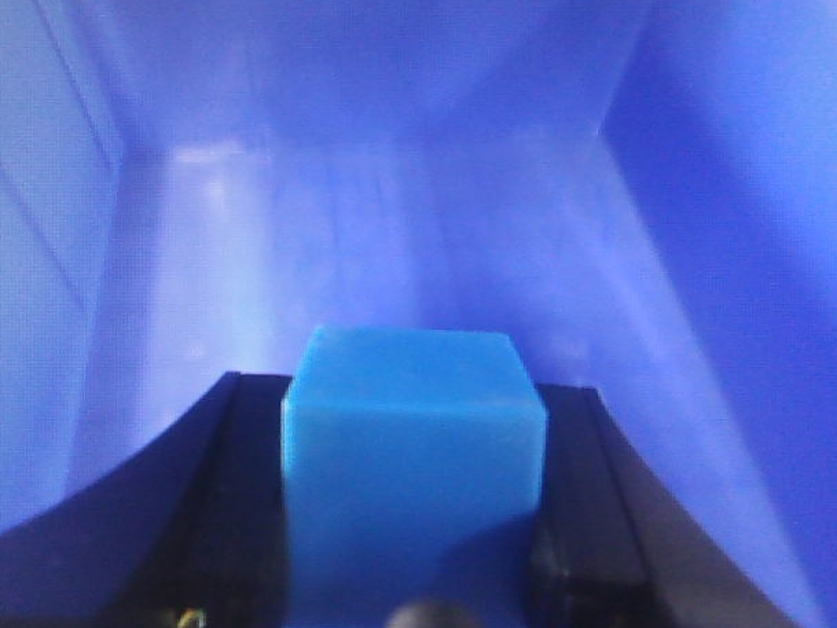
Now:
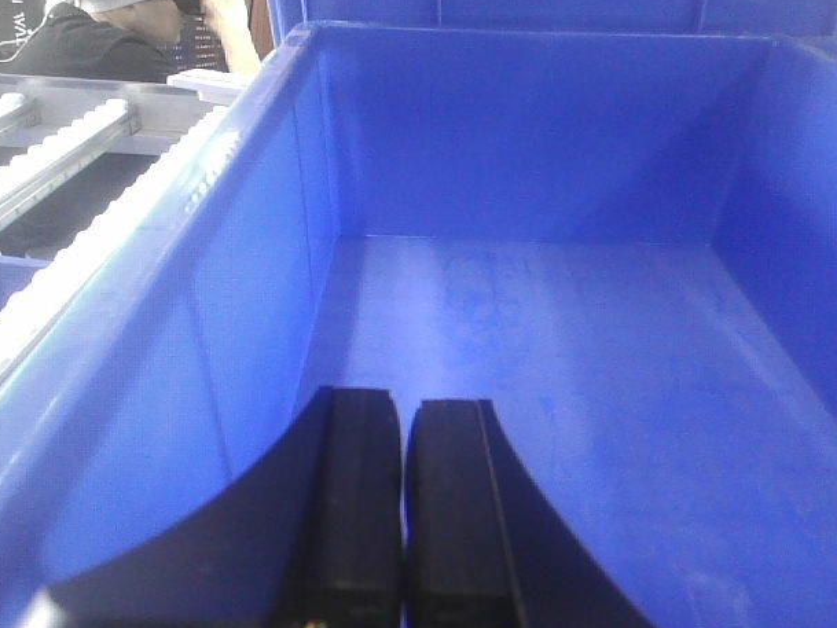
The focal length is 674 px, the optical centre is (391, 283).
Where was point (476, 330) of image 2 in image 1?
[311, 302]
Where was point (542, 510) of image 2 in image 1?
on the gripper
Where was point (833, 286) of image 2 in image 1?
[742, 250]
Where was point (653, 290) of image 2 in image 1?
[529, 213]
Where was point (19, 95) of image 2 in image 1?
out of view
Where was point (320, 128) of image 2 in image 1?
[43, 29]
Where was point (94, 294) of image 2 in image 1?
out of view
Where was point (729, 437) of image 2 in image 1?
hidden
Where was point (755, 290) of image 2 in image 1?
[647, 212]
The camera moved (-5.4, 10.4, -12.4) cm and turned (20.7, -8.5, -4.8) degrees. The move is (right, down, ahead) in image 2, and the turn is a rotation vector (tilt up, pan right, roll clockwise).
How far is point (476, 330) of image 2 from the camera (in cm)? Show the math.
Same point in image 1: (311, 302)
Lens distortion: small
Without the rotation = (311, 302) rotated by (-20.7, 8.5, 4.8) degrees = (398, 556)
Parallax in y = 556 - 330 = 226 px
Pixels from centre = 556 - 283 = 273 px
Depth = (focal length * move down - pixels from centre * move ahead) / parallax = (674 * 10.4 - 273 * (-12.4)) / 226 = (7009.6 - (-3385.2)) / 226 = 10394.8 / 226 = 46.0 cm
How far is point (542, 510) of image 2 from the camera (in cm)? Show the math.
Same point in image 1: it moves with the camera, so can't triangulate
Depth by eye: about 8.5 cm
